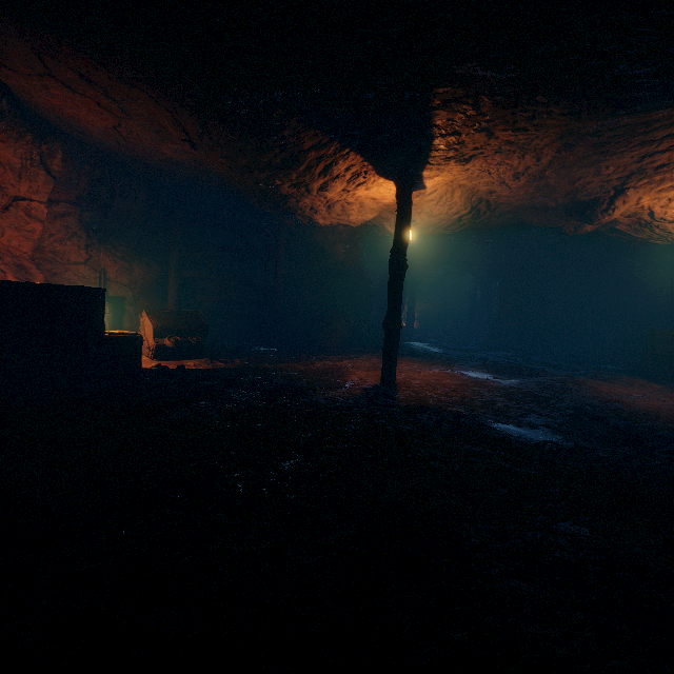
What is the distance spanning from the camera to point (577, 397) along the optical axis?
7660 millimetres

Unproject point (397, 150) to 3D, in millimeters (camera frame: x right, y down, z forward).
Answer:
(1208, -3729, 6723)

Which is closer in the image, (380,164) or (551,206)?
(380,164)

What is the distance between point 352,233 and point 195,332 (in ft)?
23.2

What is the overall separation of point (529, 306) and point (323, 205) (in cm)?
1219

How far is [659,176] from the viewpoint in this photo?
7617mm

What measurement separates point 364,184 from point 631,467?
7.60 meters

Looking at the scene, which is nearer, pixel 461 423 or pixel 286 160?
pixel 461 423

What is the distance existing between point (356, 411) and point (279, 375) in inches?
121

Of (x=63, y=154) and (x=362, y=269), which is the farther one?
(x=362, y=269)

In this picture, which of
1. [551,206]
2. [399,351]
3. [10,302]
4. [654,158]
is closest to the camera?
[10,302]

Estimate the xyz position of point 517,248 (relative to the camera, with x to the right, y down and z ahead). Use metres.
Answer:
(8.63, -4.25, 16.11)

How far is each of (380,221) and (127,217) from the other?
8.31 meters

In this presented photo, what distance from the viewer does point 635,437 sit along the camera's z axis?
17.8ft

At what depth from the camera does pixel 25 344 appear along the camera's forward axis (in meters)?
5.62

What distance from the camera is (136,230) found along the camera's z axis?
11.2 m

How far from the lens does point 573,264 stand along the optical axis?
15.3 meters

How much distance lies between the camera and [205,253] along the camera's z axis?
1166 centimetres

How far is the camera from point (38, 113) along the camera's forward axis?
705 cm

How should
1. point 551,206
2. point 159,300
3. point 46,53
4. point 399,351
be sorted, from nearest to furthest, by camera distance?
point 46,53, point 551,206, point 159,300, point 399,351

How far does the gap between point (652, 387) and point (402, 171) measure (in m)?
9.69

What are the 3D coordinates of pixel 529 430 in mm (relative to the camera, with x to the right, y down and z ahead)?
(2994, 1452, 5250)

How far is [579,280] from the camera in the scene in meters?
15.8
